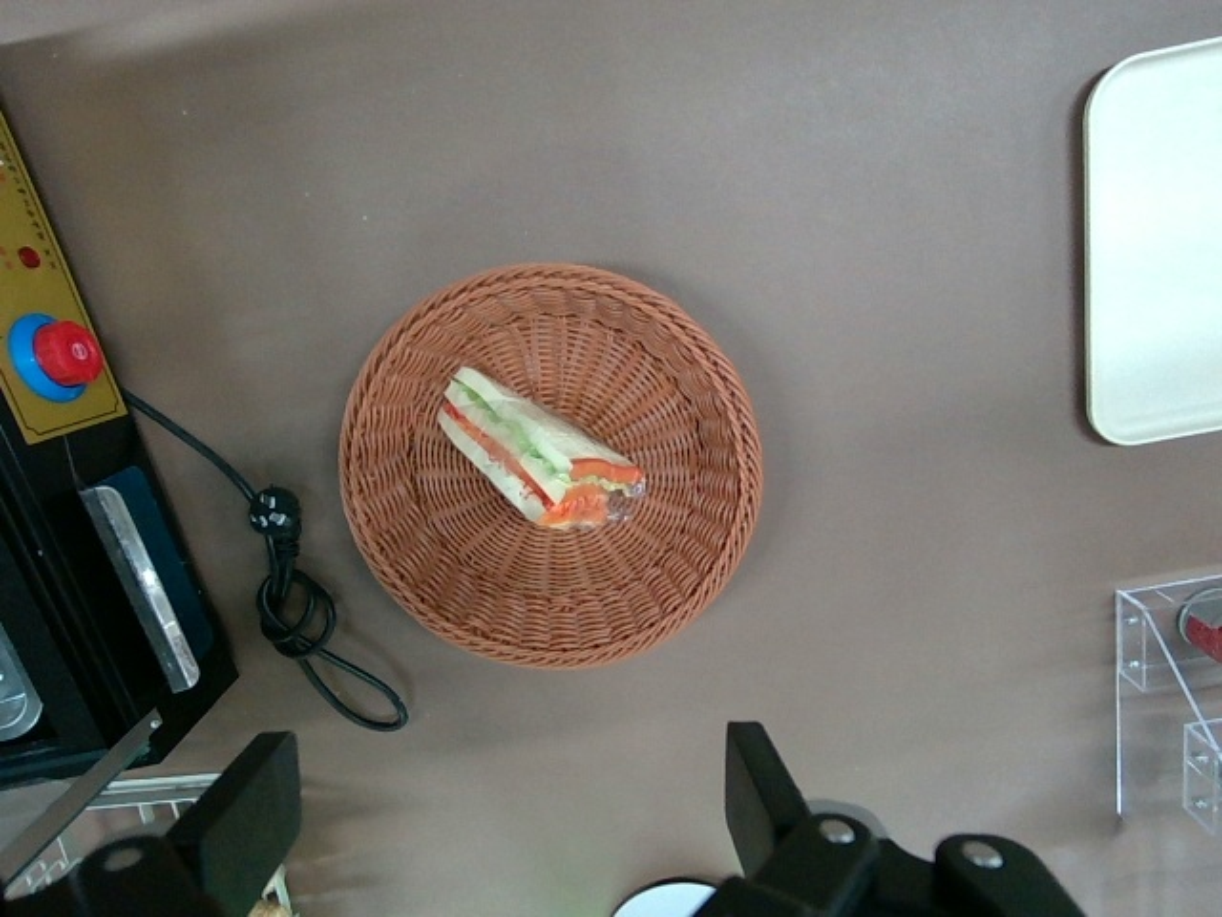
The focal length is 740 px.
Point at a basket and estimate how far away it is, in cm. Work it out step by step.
Location: (659, 354)
Edges: (338, 466), (760, 466)
Span in pixels = 760 - 338 = 422 px
True span ≈ 29.3 cm
Depth = focal length · true span / span in pixels = 740 · 29.3 / 422 = 51.4 cm
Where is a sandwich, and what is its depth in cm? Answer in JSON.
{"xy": [537, 453], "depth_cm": 45.4}
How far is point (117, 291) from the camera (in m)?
0.54
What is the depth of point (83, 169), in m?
0.51
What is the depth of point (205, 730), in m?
0.63
